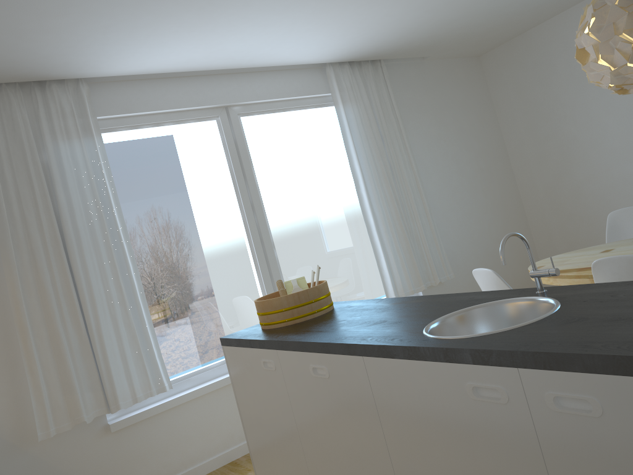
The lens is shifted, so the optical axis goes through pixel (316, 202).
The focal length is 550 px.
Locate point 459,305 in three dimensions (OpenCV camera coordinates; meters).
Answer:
(0.50, 0.36, 1.92)

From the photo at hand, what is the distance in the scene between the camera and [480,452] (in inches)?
55.1

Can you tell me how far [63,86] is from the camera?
11.6 feet

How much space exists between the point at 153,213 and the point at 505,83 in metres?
3.86

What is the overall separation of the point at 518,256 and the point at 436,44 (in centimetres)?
231

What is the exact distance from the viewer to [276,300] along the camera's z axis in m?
2.56

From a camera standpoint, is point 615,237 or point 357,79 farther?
point 357,79

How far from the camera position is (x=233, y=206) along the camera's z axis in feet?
13.6

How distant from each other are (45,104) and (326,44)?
2017 mm

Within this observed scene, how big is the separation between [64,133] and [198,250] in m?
1.18

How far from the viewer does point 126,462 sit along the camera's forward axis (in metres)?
3.35

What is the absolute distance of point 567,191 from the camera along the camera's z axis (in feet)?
17.6

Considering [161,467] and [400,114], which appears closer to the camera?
[161,467]

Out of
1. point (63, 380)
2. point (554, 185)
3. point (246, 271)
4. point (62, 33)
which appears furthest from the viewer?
point (554, 185)

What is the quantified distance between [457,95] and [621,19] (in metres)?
2.81

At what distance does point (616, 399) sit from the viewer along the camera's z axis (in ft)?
3.50

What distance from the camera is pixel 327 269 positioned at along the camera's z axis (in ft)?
14.7

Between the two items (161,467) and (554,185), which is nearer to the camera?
(161,467)

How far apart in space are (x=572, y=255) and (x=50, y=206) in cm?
339

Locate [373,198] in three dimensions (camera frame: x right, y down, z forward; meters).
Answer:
(0.49, -0.04, 4.67)

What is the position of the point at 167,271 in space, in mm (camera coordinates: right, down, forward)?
(-1033, 478, 3802)

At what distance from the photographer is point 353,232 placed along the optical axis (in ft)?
15.4

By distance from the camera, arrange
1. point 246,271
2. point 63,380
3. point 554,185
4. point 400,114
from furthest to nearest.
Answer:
point 554,185
point 400,114
point 246,271
point 63,380
